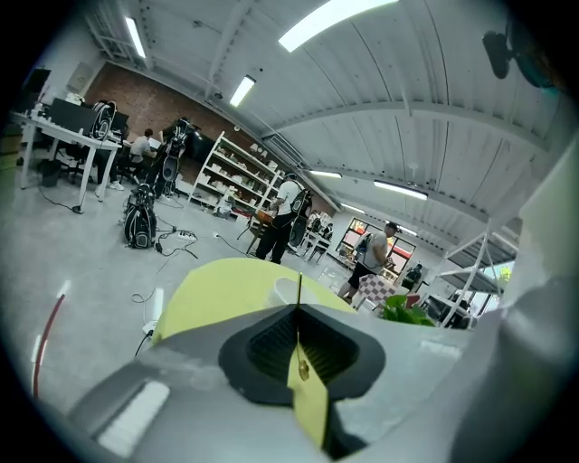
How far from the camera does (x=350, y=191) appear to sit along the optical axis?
4553 mm

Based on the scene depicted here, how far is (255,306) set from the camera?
0.943 ft

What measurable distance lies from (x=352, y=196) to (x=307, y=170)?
192.3cm

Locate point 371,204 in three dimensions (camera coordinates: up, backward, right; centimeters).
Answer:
(98.4, -425.8, 271.6)

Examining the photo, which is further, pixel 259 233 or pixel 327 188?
pixel 327 188

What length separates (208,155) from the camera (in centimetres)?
302.4

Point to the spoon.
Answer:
(299, 290)

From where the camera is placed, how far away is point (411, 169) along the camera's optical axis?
195.0 cm

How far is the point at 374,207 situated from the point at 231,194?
4512mm

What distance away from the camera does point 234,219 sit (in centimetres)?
371.9

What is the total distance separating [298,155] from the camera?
3.958 m

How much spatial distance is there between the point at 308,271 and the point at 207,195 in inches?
129.92

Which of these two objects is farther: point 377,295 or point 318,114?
point 318,114

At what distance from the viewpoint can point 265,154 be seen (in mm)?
3637

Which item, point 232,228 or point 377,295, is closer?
point 377,295

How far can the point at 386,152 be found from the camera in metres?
2.005

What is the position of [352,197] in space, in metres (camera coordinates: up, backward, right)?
(1.317, -4.685, 2.205)

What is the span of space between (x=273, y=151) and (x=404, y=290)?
4915mm
